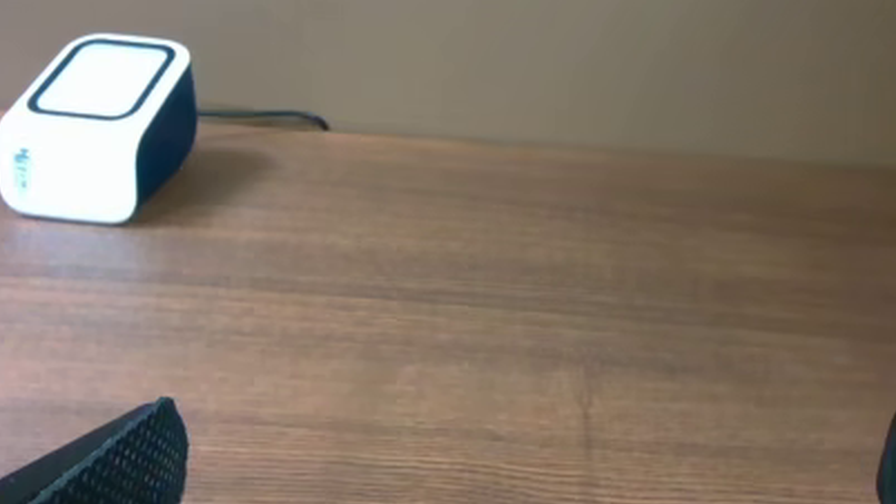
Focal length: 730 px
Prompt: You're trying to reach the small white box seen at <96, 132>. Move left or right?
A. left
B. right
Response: A.

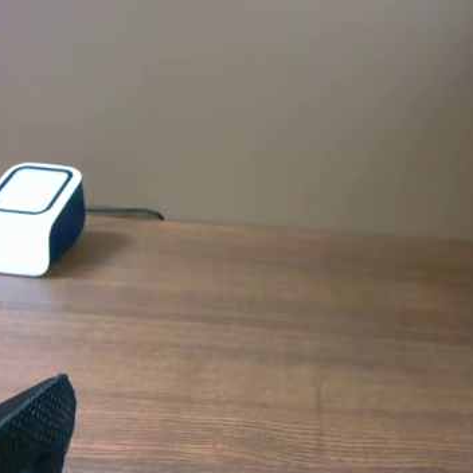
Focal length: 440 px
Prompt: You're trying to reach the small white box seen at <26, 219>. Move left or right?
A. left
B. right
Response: A.

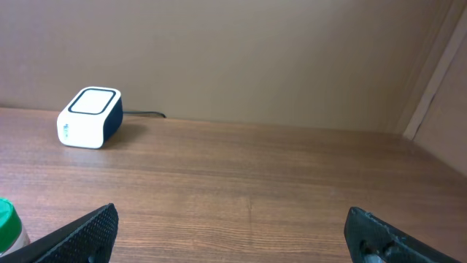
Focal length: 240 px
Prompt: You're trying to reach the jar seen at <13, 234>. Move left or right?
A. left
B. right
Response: A.

